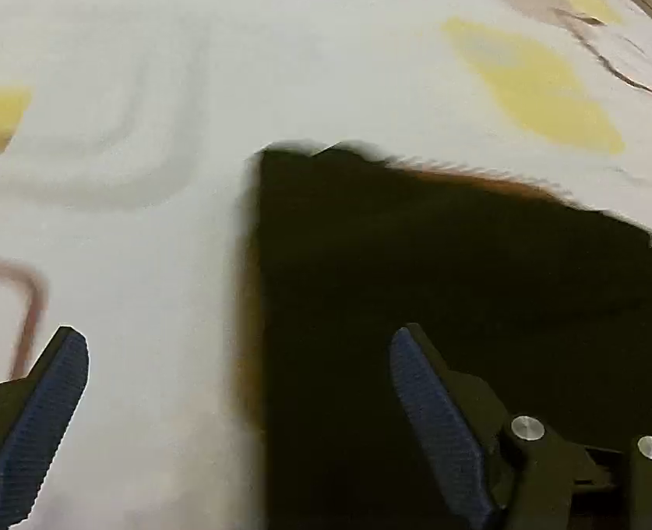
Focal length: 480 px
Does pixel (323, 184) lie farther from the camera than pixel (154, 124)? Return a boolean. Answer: False
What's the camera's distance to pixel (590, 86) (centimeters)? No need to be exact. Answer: 49 cm.
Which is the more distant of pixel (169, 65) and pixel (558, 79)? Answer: Pixel (558, 79).
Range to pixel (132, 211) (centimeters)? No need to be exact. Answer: 24 cm.
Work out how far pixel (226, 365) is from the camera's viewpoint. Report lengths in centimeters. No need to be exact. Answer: 21 cm.
